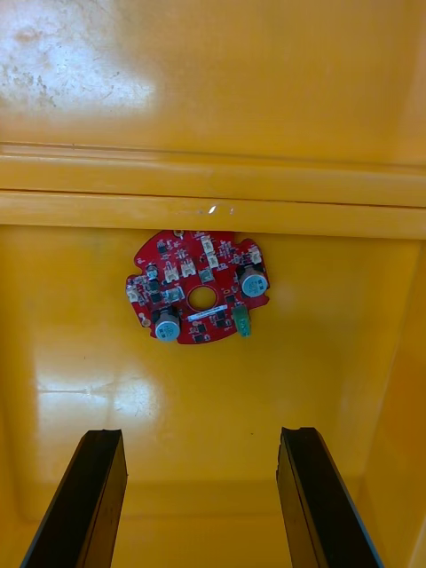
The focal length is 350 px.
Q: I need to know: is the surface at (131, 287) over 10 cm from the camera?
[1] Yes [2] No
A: 1
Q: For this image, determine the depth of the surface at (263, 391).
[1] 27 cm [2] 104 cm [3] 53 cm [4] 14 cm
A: 1
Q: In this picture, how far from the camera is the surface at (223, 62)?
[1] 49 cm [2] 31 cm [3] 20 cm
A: 3
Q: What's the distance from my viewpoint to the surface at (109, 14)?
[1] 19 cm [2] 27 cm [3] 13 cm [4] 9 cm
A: 1
